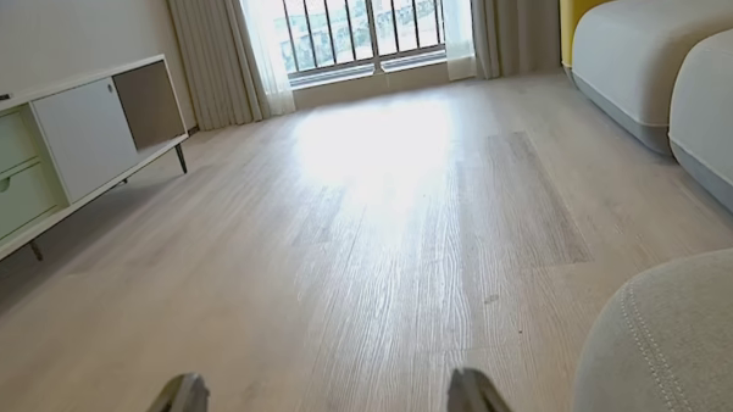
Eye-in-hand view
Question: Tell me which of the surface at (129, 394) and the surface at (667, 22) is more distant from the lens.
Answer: surface at (667, 22)

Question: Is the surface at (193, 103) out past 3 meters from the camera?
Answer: Yes.

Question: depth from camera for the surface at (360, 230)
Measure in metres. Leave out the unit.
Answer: 1.64

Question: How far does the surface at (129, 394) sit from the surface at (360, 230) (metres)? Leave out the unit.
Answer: 0.77

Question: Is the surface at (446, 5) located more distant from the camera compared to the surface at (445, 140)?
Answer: Yes.

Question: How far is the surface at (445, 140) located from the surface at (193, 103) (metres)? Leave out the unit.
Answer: 1.92

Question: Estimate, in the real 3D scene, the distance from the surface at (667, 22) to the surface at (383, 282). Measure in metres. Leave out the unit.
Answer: 1.03

